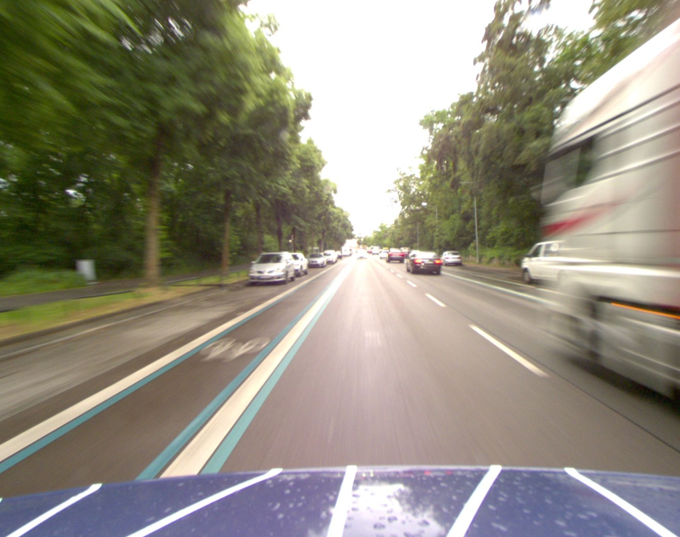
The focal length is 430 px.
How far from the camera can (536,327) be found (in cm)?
873

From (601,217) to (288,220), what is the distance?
3506cm

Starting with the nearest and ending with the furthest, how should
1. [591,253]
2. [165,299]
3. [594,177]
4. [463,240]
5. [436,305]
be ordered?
[594,177]
[591,253]
[436,305]
[165,299]
[463,240]

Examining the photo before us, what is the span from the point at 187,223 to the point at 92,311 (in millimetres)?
27160

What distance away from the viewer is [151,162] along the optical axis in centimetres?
1790

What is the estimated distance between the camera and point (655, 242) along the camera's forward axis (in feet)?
12.5

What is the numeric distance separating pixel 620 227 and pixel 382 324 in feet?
18.3

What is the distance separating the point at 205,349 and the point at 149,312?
16.6ft

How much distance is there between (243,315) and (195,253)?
2491 cm

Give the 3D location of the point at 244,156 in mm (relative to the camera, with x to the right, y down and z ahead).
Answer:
(-4607, -5410, 20482)

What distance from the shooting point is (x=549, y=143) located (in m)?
20.8

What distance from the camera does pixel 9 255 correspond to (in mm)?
19138

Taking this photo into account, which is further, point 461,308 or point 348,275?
point 348,275

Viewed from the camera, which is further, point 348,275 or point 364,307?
point 348,275

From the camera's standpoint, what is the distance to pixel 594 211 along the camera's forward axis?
4.68 meters

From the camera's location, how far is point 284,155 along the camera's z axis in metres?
21.2

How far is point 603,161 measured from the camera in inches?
184

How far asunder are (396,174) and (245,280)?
57.3m

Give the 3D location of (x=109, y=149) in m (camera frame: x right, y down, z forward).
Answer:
(-7.27, -3.76, 13.52)

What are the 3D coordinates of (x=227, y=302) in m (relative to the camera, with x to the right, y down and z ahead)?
(-3.82, 1.14, 14.71)

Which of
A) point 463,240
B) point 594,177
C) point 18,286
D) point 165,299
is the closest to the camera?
point 594,177

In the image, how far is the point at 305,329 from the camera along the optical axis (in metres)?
9.17
